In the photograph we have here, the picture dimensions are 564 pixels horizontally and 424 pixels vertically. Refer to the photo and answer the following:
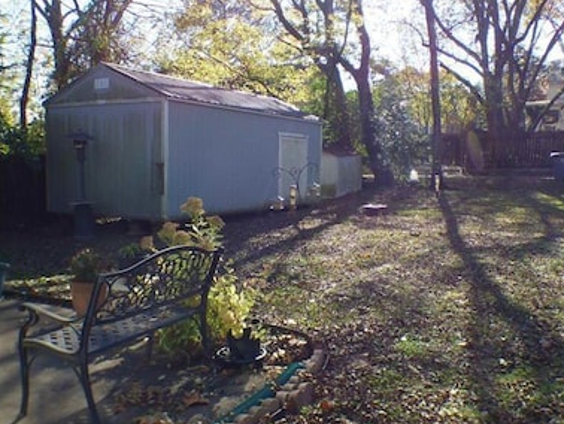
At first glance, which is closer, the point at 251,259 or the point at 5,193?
the point at 251,259

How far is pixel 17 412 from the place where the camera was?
3165 millimetres

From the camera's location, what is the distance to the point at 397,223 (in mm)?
11067

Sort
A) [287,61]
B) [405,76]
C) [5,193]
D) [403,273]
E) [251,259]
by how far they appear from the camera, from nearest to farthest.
[403,273] → [251,259] → [5,193] → [287,61] → [405,76]

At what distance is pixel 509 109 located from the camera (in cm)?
2281

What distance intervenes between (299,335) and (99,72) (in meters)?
8.48

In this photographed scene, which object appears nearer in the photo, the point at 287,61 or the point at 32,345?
the point at 32,345

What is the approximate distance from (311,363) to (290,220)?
28.0 feet

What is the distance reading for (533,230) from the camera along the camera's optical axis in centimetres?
957

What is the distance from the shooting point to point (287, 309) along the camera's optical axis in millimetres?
5223

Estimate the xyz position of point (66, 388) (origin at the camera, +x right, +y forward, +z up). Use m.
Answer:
(-1.42, 3.52, -1.17)

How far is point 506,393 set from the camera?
3256 mm

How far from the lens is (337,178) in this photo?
17.3m

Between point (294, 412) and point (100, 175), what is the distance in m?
8.95

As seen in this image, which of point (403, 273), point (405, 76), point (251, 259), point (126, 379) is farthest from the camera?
point (405, 76)

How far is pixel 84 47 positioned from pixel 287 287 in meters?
12.8

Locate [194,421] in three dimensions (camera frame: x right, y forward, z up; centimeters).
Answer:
(-48, 293, -116)

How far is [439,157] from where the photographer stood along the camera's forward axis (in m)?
17.6

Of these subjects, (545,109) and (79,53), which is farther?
(545,109)

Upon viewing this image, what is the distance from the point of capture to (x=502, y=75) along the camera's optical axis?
22.2m

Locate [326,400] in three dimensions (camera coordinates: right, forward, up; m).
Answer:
(0.27, 3.20, -1.16)

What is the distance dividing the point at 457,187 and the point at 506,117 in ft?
24.3

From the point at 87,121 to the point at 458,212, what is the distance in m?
8.51
